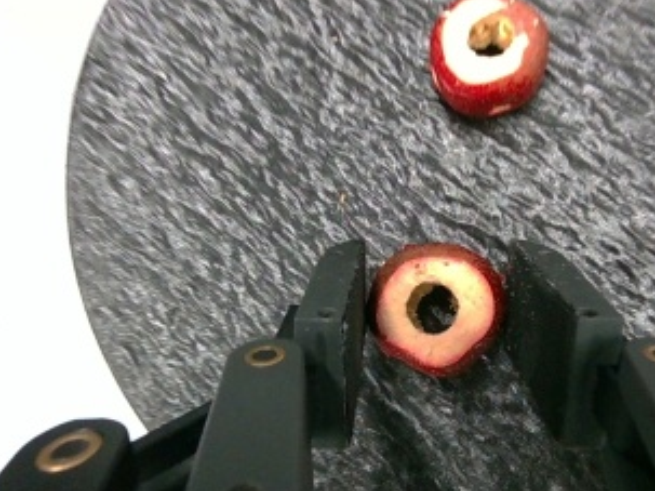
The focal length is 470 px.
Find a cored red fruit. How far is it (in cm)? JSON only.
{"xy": [437, 301], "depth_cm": 9.7}
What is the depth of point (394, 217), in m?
0.127
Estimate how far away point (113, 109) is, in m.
0.133
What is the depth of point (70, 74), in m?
0.163
